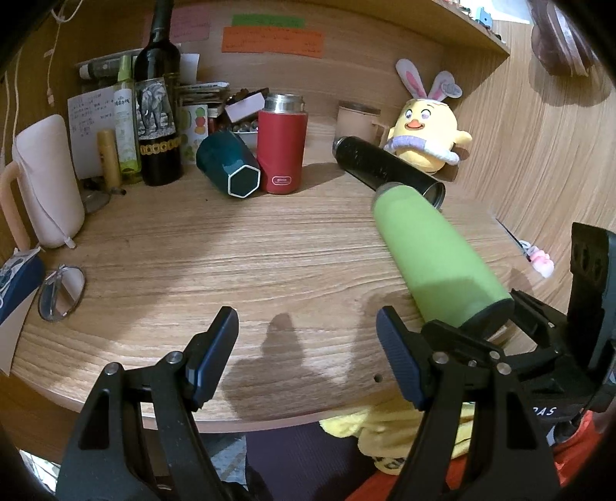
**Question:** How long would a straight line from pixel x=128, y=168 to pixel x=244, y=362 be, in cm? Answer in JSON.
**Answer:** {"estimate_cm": 35.5}

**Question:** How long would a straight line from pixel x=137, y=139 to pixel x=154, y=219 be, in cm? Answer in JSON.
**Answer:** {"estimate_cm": 15.5}

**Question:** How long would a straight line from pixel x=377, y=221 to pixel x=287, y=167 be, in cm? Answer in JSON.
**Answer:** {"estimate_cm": 12.9}

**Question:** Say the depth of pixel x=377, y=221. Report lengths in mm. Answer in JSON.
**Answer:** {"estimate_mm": 248}

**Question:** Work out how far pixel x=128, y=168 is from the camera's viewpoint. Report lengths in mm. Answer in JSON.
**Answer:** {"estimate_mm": 283}

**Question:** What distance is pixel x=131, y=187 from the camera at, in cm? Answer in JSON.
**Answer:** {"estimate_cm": 28.9}

